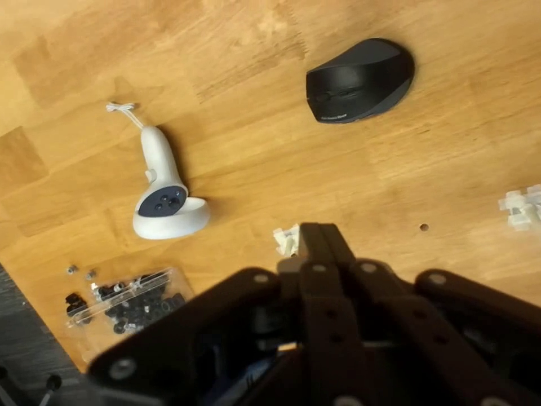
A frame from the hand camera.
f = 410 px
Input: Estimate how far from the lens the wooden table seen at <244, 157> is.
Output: ~19.5 in.
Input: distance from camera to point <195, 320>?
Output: ~3.9 in.
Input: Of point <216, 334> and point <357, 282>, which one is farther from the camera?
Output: Point <357, 282>.
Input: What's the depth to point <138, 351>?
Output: ~3.5 in.
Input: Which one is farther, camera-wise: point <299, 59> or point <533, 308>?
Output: Point <299, 59>.
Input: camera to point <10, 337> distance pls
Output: ~87.7 in.
